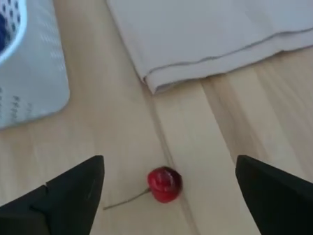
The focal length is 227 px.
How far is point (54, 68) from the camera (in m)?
0.135
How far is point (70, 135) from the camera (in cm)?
16.9
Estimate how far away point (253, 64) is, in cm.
18.0
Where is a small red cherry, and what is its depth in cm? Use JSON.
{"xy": [165, 183], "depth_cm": 14.9}
